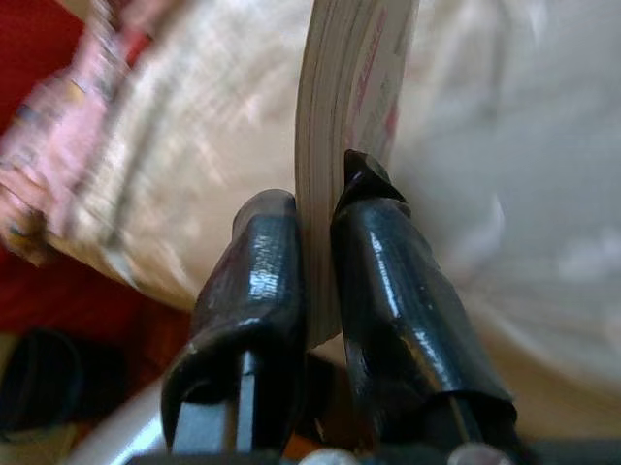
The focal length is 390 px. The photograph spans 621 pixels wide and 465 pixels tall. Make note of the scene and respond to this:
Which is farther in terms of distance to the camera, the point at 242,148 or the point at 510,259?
the point at 242,148

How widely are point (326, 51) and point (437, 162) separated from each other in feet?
0.662

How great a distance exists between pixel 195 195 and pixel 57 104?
29.58 inches

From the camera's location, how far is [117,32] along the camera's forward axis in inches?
29.62

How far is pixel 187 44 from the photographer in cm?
68.6

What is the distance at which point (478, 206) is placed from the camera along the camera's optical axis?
0.728 feet

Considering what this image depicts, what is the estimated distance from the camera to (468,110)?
0.246m

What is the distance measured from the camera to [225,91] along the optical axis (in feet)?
1.721

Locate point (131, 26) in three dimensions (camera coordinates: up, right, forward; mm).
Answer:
(403, -347, 762)

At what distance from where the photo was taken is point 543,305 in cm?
18.6

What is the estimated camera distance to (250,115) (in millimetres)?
454

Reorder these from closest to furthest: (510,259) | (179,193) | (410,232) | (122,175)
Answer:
(410,232) < (510,259) < (179,193) < (122,175)

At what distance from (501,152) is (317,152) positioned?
7.42 inches

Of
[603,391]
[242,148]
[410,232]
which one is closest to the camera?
[410,232]

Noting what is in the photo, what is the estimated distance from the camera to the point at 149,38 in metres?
0.742

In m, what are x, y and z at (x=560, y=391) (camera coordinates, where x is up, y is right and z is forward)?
(-0.078, 0.122, 0.183)

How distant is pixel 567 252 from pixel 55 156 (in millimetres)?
1019

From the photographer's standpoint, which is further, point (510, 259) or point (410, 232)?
point (510, 259)

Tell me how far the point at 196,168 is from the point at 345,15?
1.560ft

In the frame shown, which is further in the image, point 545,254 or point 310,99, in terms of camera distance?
point 545,254

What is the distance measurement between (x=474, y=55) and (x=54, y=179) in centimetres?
91.0

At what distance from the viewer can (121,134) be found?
30.50 inches

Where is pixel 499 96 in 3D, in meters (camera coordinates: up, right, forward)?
(0.081, 0.118, 0.233)
